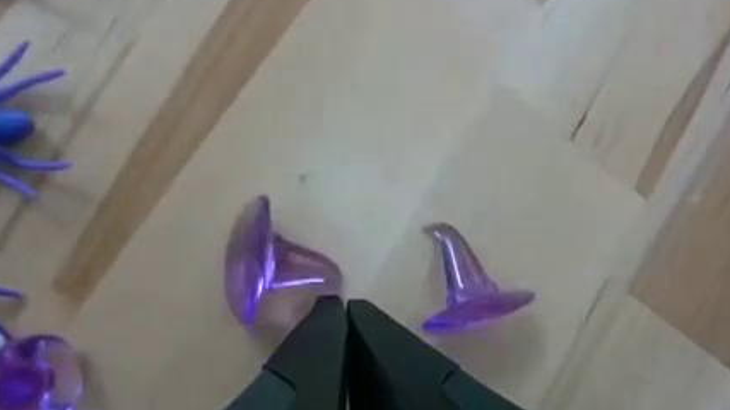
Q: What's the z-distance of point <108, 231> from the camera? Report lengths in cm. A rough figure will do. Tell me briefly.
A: The depth of point <108, 231> is 10 cm.
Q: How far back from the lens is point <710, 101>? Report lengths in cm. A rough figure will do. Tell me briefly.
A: The range from the camera to point <710, 101> is 15 cm.
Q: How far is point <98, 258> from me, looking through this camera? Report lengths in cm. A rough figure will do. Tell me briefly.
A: Looking through the camera, point <98, 258> is about 10 cm away.
